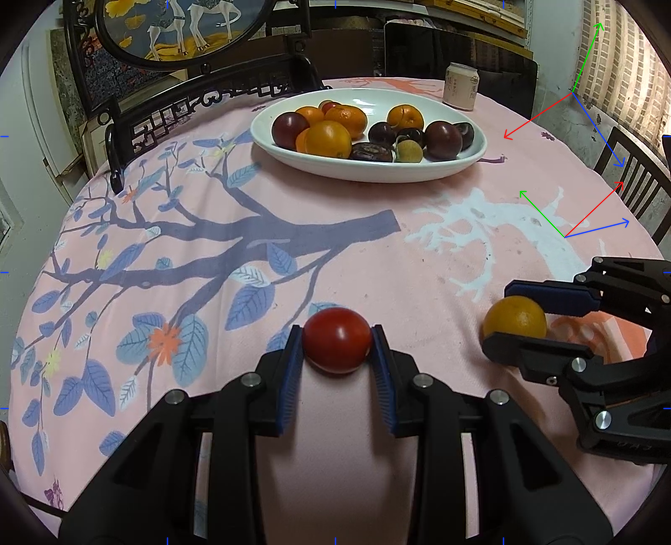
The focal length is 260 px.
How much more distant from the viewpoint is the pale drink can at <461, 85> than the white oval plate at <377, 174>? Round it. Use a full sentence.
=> Taking the white oval plate at <377, 174> as the reference, the pale drink can at <461, 85> is farther away by 7 in.
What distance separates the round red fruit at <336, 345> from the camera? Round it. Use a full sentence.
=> The depth of the round red fruit at <336, 345> is 4 in.
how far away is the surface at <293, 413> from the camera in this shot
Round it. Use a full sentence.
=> In this image, the depth of the surface at <293, 413> is roughly 4 in.
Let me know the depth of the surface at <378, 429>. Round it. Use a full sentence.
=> From where the picture was taken, the surface at <378, 429> is about 4 in away.
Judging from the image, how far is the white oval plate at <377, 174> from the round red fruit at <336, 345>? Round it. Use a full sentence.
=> The distance of the white oval plate at <377, 174> from the round red fruit at <336, 345> is about 5 in.
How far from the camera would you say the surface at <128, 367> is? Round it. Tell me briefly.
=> The depth at the surface at <128, 367> is 4 in.
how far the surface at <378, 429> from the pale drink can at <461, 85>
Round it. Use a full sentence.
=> From the surface at <378, 429> to the pale drink can at <461, 85> it is 20 in.
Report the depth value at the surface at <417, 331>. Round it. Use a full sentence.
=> The camera is separated from the surface at <417, 331> by 5 in.
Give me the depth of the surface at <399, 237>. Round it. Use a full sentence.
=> Seen from the camera, the surface at <399, 237> lies at a depth of 7 in.
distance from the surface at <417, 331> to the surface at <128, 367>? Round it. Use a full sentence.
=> Between the surface at <417, 331> and the surface at <128, 367>, the distance is 7 in.
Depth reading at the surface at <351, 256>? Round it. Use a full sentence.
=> Along the camera's viewing axis, the surface at <351, 256> is 6 in out.
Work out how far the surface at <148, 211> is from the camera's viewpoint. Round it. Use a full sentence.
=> The distance from the camera to the surface at <148, 211> is 8 in.
